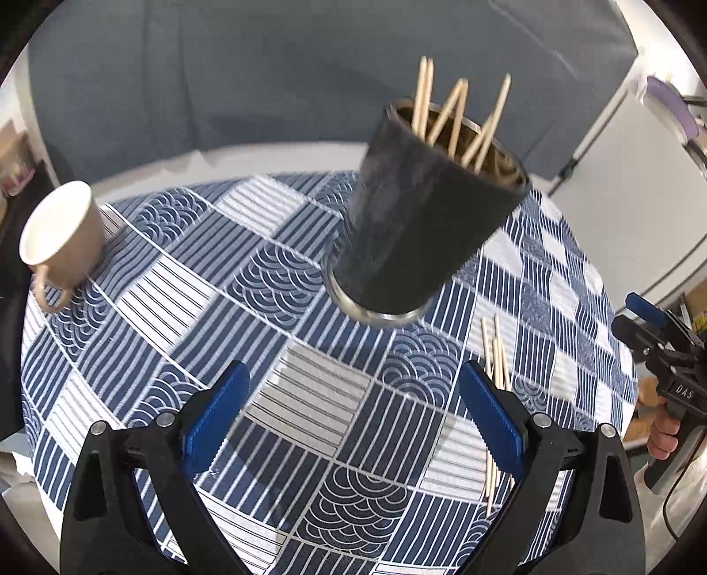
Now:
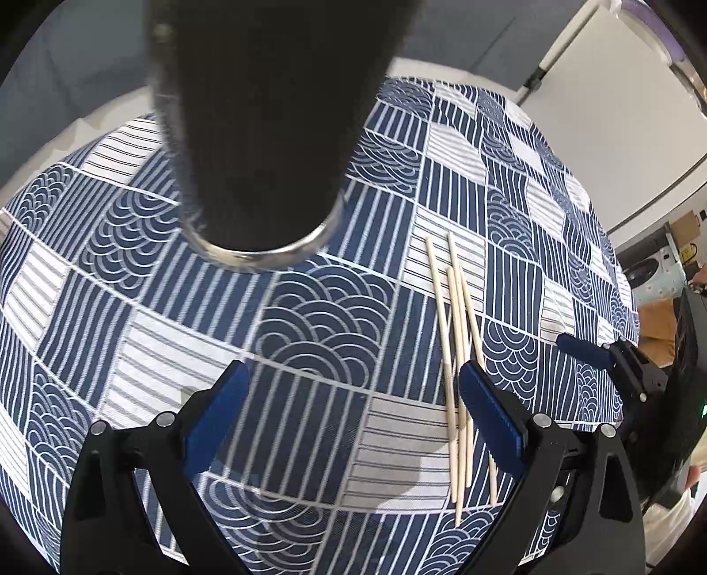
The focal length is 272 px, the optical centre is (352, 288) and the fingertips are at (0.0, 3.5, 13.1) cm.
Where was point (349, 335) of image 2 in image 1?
[435, 375]
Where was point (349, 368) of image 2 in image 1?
[434, 396]
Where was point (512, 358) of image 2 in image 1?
[529, 402]
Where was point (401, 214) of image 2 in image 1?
[467, 299]
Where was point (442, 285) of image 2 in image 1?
[490, 349]
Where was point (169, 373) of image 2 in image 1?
[318, 388]
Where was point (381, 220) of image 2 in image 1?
[455, 303]
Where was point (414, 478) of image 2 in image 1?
[464, 474]
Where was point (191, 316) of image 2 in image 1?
[337, 351]
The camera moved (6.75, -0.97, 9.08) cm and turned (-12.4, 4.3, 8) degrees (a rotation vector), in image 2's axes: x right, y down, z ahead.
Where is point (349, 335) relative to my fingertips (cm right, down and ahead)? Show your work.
In image 1: (435, 375)
Lens distortion: too large to triangulate
Estimated depth ≈ 15.9 cm
Right of the camera = (x − centre x) × depth ÷ focal length = (349 − 352) × 15.9 ÷ 272 = -0.2 cm
Down from the camera = (y − centre y) × depth ÷ focal length = (335 − 288) × 15.9 ÷ 272 = 2.7 cm
From the fingertips = (right, down, depth) − fingertips = (-0.2, 2.7, 15.9) − (0.0, 3.5, 13.1) = (-0.2, -0.8, 2.8) cm
Between the fingers? no
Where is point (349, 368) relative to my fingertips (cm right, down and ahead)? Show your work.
In image 1: (434, 396)
Lens distortion: too large to triangulate
Estimated depth ≈ 15.2 cm
Right of the camera = (x − centre x) × depth ÷ focal length = (349 − 352) × 15.2 ÷ 272 = -0.2 cm
Down from the camera = (y − centre y) × depth ÷ focal length = (368 − 288) × 15.2 ÷ 272 = 4.5 cm
From the fingertips = (right, down, depth) − fingertips = (-0.2, 4.5, 15.2) − (0.0, 3.5, 13.1) = (-0.2, 1.0, 2.1) cm
Between the fingers? no
